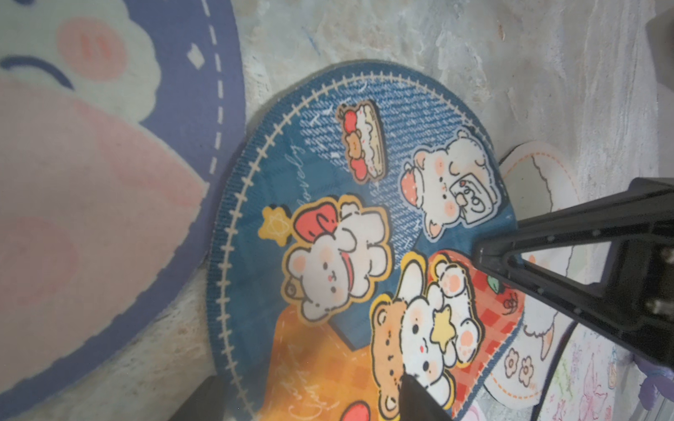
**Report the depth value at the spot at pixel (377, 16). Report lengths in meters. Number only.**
0.125

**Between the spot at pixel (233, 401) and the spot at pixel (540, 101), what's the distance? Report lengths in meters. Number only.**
0.247

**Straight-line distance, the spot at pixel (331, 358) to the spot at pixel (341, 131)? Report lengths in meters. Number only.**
0.088

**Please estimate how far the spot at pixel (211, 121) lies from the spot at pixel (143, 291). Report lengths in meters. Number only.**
0.053

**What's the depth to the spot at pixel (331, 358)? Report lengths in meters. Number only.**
0.114

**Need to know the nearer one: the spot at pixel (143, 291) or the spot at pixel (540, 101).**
spot at pixel (143, 291)

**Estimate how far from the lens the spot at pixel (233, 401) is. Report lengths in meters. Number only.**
0.092

